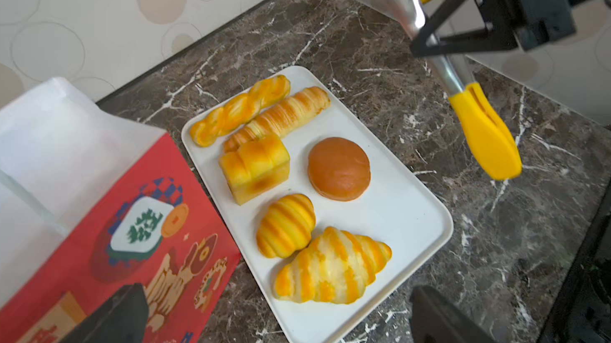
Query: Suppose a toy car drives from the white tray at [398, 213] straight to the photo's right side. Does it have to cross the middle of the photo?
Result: no
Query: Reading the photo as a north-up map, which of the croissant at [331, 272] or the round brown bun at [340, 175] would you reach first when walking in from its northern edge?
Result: the round brown bun
